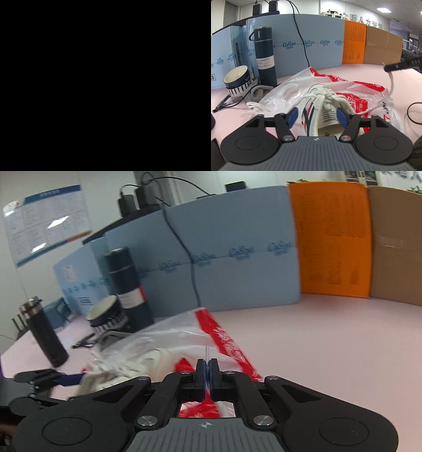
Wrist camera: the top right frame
Which object lies further away from the lens, the grey cloth at (256, 92) or the orange box at (354, 43)? orange box
Which one is less deep in the scene, point (332, 117) or the striped bowl at (237, 80)? point (332, 117)
which one closer to camera, point (268, 116) or the brown carton at (382, 48)? point (268, 116)
Is the dark vacuum bottle at (265, 55) more in the foreground than point (306, 31)? Yes or no? yes
